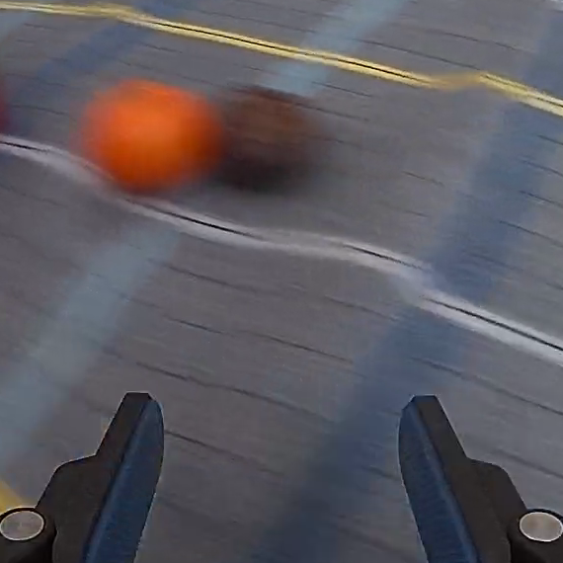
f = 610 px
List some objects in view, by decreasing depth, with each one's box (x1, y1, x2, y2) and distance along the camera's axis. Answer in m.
dark brown round fruit: [220, 88, 318, 190]; 0.200 m
orange fruit: [79, 80, 221, 194]; 0.196 m

